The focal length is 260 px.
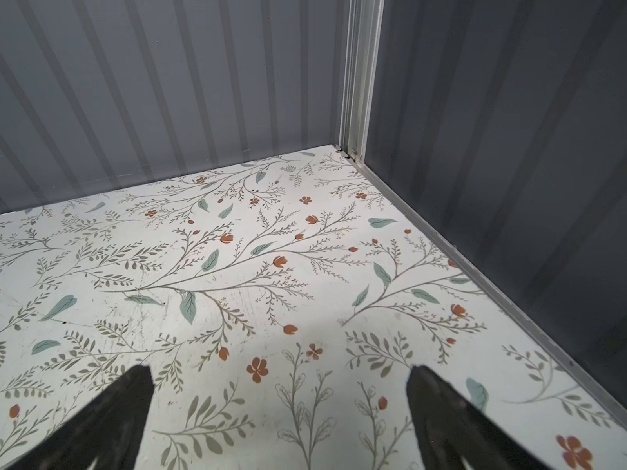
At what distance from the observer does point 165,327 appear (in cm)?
22.2

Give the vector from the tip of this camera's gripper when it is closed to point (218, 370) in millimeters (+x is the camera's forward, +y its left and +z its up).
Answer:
(104, 62, -50)

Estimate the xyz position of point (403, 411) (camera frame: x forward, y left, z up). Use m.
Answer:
(0.187, -0.058, -0.110)

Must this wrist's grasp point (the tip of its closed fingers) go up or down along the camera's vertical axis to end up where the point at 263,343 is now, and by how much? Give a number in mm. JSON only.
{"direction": "down", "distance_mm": 35}

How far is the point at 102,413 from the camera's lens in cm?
6.4

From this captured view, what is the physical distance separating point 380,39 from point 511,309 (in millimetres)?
365

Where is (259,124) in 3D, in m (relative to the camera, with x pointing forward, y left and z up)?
(0.439, 0.095, 0.177)

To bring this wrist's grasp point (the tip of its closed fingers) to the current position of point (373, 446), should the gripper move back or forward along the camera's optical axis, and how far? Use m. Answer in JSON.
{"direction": "forward", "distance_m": 0.078}

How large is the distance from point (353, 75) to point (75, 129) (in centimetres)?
43.3

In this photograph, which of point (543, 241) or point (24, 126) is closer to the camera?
point (543, 241)

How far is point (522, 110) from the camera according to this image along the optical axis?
0.821 feet

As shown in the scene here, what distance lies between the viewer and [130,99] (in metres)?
0.348

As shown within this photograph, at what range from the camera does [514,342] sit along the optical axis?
225 mm

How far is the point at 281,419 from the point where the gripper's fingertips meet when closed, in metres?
0.109

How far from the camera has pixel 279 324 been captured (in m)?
0.228

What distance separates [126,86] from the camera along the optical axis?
338mm

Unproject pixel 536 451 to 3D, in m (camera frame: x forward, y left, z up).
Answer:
(0.177, -0.130, -0.120)

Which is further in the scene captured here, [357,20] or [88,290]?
[357,20]

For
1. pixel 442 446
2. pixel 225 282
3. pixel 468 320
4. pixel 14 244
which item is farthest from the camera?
pixel 14 244

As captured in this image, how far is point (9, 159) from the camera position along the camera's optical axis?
1.082 feet

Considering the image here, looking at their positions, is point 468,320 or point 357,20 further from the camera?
point 357,20

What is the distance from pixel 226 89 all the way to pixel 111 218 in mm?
243

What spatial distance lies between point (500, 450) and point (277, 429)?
0.480 ft

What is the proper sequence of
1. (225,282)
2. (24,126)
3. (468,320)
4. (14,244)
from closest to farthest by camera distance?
(468,320) → (225,282) → (14,244) → (24,126)

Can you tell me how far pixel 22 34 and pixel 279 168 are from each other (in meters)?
0.349

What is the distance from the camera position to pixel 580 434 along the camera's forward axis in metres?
0.185

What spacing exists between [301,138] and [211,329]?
364 millimetres
